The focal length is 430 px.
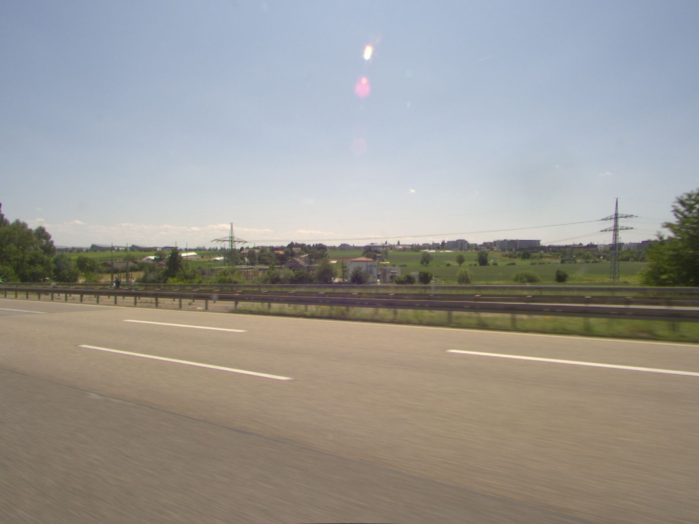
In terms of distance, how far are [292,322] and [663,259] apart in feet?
82.0

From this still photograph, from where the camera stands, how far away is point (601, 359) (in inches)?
322

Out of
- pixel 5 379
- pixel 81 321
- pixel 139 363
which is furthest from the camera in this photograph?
pixel 81 321

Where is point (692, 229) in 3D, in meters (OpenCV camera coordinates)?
(20.87, -1.93, 26.31)

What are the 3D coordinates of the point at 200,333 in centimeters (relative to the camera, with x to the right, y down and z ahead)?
(-401, 186, 1149)

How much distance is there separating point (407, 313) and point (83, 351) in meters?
9.96

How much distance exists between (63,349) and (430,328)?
950 centimetres

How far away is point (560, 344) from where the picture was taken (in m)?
10.1

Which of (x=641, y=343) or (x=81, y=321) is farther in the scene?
(x=81, y=321)

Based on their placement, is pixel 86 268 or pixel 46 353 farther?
pixel 86 268

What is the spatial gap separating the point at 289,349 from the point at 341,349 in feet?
3.58

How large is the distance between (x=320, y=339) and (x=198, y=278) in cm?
4313

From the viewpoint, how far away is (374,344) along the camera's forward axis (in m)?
9.84

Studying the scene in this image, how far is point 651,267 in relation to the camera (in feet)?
89.3

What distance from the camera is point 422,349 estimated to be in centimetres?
910

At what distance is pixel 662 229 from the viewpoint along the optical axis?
90.4ft

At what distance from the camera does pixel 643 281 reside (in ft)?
98.3

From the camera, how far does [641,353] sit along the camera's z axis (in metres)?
8.95

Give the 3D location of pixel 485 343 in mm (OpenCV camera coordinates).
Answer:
(3260, 1871, 10275)

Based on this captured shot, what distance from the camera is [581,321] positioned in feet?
42.1

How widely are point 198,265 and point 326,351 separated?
150 feet

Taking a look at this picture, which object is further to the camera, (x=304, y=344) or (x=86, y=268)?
(x=86, y=268)

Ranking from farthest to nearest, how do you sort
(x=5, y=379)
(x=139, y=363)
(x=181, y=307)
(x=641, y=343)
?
(x=181, y=307)
(x=641, y=343)
(x=139, y=363)
(x=5, y=379)
